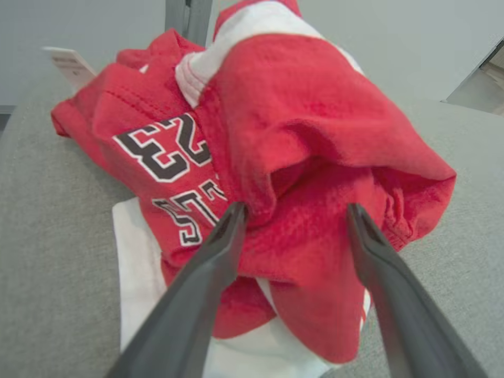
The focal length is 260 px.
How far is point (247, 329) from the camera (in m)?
0.117
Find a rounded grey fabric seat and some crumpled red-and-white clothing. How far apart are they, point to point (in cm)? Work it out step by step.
Rounded grey fabric seat: pixel (502, 236), depth ≈ 27.7 cm
Crumpled red-and-white clothing: pixel (307, 104), depth ≈ 9.5 cm
Gap in the image plane ≈ 24.5 cm
Depth gap = 27.7 - 9.5 = 18.2 cm
Total distance = √(gap in the image plane² + depth gap²) = √(24.5² + 18.2²) = 30.5 cm
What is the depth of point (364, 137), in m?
0.096
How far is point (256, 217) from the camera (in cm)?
10.2
